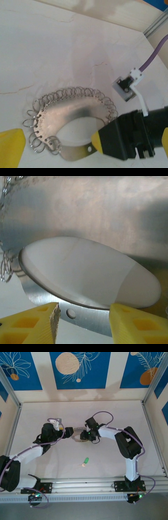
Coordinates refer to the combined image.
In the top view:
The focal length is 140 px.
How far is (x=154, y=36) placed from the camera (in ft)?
2.441

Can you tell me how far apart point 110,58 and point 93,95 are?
169mm

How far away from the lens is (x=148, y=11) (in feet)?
2.059

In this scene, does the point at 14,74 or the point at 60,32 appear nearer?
the point at 14,74

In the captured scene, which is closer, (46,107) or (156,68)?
(46,107)

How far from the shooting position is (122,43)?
540mm

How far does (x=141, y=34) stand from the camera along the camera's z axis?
2.325 feet

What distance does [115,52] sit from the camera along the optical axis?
475 mm

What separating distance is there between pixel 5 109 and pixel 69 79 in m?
0.138

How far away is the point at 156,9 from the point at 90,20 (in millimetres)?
366

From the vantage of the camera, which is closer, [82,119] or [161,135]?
[161,135]

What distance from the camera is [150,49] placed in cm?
65.7

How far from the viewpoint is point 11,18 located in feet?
1.067

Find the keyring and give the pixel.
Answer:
(75, 113)

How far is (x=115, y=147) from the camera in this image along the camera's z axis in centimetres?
19.8

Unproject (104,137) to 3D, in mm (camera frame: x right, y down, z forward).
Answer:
(31, 82, 209)

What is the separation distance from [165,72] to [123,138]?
1.735 feet

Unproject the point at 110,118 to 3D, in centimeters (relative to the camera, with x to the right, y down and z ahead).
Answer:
(6.1, 7.9, 31.1)
